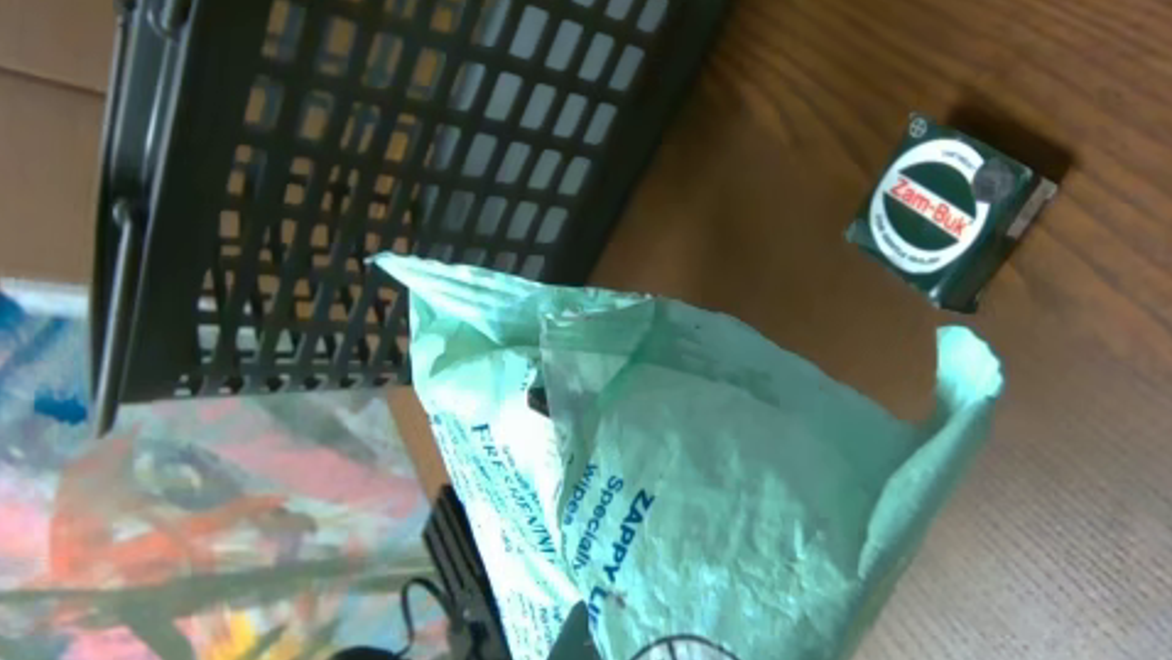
- Say the dark green Zam-Buk ointment box seen at <959, 199> is blown rightward. Does it drift toward the middle or the edge of the image?
- The edge.
- Would a gripper nudging the dark green Zam-Buk ointment box seen at <959, 199> straight to the image's vertical midline push it right or left?
- Left.
